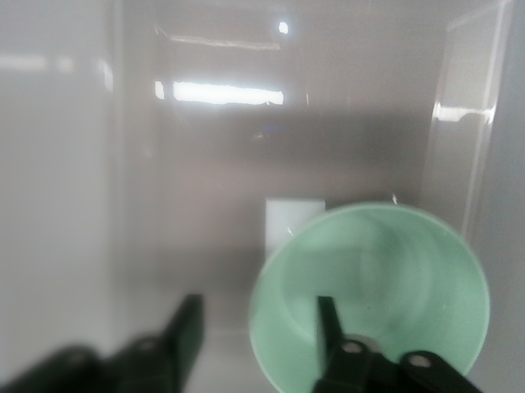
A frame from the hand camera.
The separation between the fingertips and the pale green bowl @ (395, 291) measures 11 cm.
